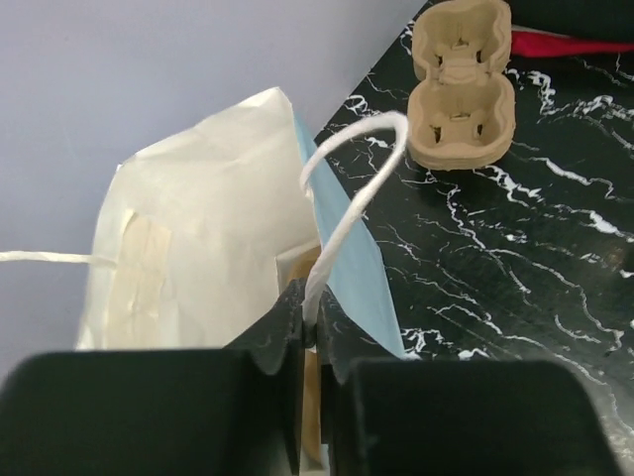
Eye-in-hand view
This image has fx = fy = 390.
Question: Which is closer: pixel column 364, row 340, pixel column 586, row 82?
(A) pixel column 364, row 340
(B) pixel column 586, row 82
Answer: (A)

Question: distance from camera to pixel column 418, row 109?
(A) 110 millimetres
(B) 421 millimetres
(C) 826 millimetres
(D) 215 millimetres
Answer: (B)

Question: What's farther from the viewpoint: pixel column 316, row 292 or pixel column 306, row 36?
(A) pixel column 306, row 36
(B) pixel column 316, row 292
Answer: (A)

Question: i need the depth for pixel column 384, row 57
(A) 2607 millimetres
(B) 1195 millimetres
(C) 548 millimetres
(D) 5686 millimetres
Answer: (C)

